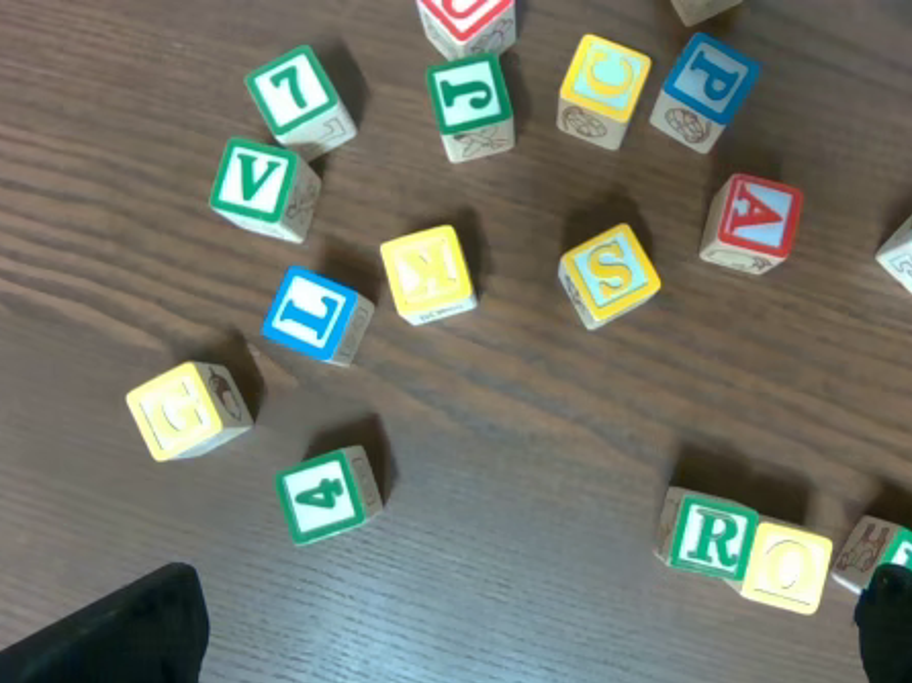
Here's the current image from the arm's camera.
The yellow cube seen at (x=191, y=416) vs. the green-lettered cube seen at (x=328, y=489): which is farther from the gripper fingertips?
the yellow cube
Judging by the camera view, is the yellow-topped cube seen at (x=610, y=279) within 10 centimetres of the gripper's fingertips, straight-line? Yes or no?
no
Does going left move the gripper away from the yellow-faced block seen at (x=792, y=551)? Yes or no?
yes
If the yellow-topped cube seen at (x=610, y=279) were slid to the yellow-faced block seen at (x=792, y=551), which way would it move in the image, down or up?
down
